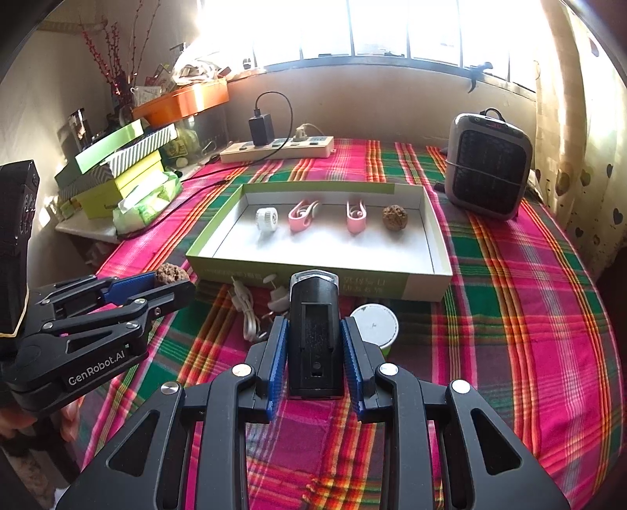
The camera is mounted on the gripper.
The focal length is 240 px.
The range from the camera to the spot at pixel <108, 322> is 0.09 metres.
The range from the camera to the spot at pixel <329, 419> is 0.14 metres.
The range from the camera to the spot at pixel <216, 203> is 0.36 metres.
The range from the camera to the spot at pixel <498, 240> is 0.23 metres.
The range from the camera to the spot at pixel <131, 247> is 0.31 metres.
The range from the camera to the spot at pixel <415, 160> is 0.41 metres.
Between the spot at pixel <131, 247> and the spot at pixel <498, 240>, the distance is 0.53 metres.
